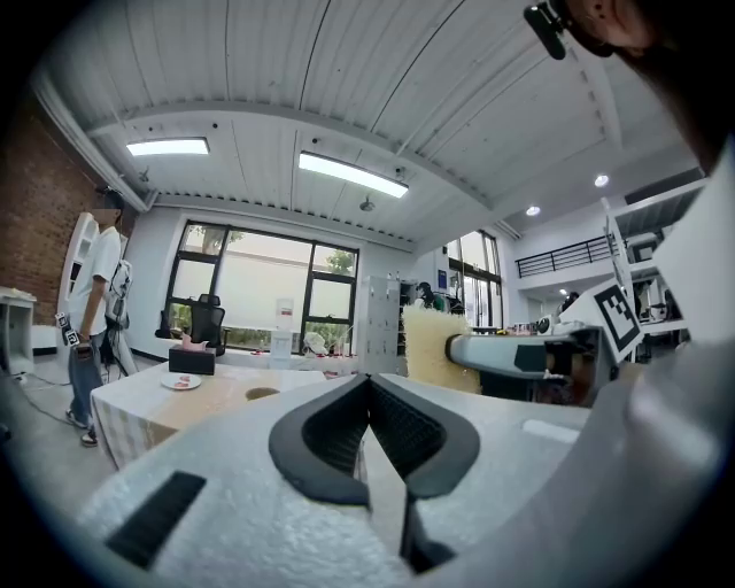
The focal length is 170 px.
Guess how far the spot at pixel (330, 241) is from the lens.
3.49 m
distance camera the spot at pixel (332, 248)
3.57 m
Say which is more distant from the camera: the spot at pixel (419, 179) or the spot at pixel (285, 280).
the spot at pixel (285, 280)
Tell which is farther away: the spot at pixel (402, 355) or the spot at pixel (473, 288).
the spot at pixel (473, 288)
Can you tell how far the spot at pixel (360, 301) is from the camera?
3.32 m
